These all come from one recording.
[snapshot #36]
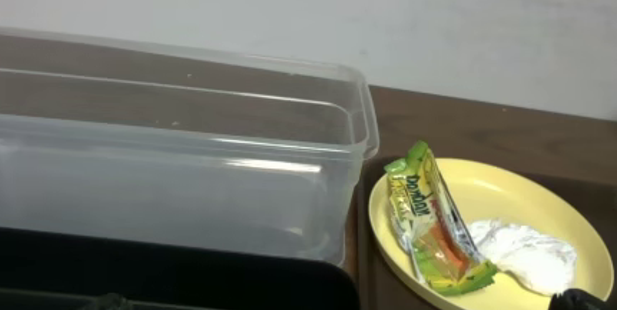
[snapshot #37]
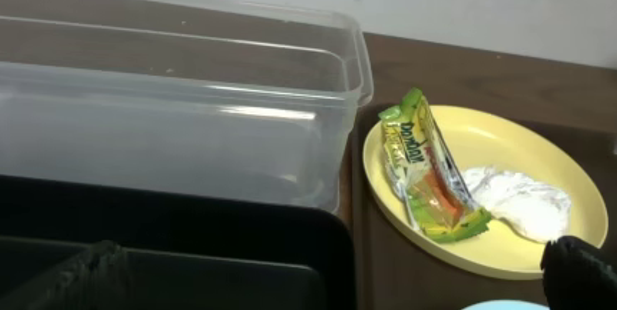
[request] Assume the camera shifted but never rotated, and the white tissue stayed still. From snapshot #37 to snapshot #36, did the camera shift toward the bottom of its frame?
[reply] No
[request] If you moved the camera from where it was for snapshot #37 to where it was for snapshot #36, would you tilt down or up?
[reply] Up
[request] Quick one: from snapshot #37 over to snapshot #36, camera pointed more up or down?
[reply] Up
